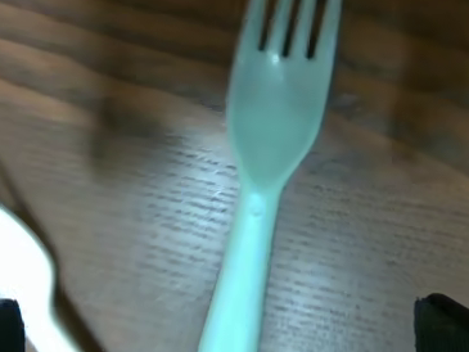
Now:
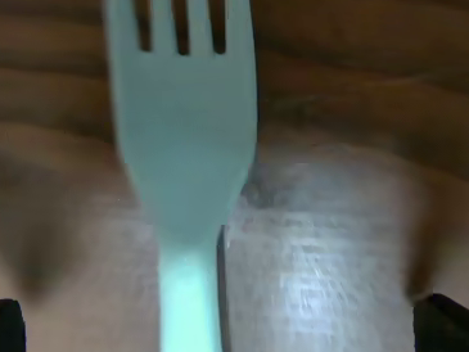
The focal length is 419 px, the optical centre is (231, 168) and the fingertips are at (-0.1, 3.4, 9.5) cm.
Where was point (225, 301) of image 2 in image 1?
[274, 243]
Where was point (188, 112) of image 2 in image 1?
[278, 96]
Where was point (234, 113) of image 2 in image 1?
[308, 102]
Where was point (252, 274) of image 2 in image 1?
[293, 229]
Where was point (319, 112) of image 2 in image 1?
[364, 110]
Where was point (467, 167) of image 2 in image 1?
[463, 164]
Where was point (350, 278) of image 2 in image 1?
[367, 242]
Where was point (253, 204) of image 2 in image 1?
[306, 171]
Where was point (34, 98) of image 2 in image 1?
[170, 73]
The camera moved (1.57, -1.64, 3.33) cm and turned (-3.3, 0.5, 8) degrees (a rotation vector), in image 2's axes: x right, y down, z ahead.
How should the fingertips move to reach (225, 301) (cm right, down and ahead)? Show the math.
Match in image 1: (274, 243)
Lens distortion: small
Without the rotation = (274, 243) rotated by (3.3, -0.5, -8) degrees = (278, 212)
Parallax in y = 212 - 301 = -89 px
Pixels from centre = 212 - 168 = 44 px
Depth = (focal length * move down - pixels from centre * move ahead) / parallax = (419 * (-1.64) - 44 * 3.33) / (-89) = (-687.16 - 146.52) / (-89) = -833.68 / (-89) = 9.4 cm
Right of the camera = (x - centre x) * depth / focal length = (225 - 231) * 9.4 / 419 = -0.1 cm
Down from the camera = (y - centre y) * depth / focal length = (301 - 168) * 9.4 / 419 = 3.0 cm
From the fingertips = (right, down, depth) - fingertips = (-0.1, 3.0, 9.4) - (-0.1, 3.4, 9.5) = (0.0, -0.4, -0.1) cm
Between the fingers? yes
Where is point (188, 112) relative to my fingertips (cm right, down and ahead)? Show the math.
Match in image 1: (278, 96)
Lens distortion: small
Without the rotation = (278, 96) rotated by (3.3, -0.5, -8) degrees = (263, 65)
Parallax in x = 263 - 188 = 75 px
Pixels from centre = 263 - 231 = 32 px
Depth = (focal length * move right - pixels from centre * move ahead) / parallax = (419 * 1.57 - 32 * 3.33) / 75 = (657.83 - 106.56) / 75 = 551.27 / 75 = 7.4 cm
Right of the camera = (x - centre x) * depth / focal length = (188 - 231) * 7.4 / 419 = -0.8 cm
Down from the camera = (y - centre y) * depth / focal length = (112 - 168) * 7.4 / 419 = -1.0 cm
From the fingertips = (right, down, depth) - fingertips = (-0.8, -1.0, 7.4) - (-0.1, 3.4, 9.5) = (-0.7, -4.4, -2.1) cm
Between the fingers? no
